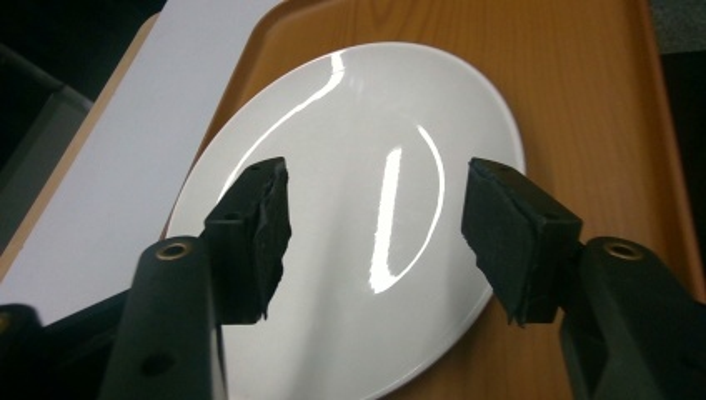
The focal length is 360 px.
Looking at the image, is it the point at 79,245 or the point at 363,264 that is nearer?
the point at 363,264

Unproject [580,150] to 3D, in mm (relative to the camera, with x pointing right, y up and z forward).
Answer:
(97, 21, 153)

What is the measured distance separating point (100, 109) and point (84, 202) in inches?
7.87

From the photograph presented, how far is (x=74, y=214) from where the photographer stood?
34.2cm

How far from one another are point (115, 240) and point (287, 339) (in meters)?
0.201

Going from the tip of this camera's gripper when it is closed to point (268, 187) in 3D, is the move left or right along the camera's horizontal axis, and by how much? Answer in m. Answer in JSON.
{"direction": "left", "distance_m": 0.026}

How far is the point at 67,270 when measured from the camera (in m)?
0.299

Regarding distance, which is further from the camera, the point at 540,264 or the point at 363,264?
the point at 363,264

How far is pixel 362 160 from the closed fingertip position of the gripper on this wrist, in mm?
96

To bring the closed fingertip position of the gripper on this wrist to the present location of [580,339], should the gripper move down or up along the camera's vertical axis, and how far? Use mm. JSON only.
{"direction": "down", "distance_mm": 32}

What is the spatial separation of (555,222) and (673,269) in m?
0.085

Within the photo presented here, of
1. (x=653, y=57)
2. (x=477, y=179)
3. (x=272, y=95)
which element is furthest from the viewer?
(x=272, y=95)

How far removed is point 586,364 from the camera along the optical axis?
6.8cm

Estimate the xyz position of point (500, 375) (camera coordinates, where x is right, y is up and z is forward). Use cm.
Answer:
(5.2, -6.3, 12.8)

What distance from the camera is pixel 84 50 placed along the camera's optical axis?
1.450m

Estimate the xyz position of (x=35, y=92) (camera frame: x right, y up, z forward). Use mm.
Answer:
(-1257, 427, 1420)

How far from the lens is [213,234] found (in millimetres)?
77

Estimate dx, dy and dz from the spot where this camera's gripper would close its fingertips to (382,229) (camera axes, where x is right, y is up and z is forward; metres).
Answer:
(0.009, -0.019, 0.067)

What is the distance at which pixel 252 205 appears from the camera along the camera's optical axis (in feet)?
0.272

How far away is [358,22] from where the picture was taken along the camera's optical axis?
271 mm

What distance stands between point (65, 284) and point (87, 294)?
0.040 metres

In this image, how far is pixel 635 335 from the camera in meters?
0.053

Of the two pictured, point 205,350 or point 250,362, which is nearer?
point 205,350

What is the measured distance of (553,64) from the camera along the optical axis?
179mm

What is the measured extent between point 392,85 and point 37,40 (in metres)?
1.750

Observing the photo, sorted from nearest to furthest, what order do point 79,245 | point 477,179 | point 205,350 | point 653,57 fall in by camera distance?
point 205,350, point 477,179, point 653,57, point 79,245

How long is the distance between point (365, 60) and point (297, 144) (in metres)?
0.066
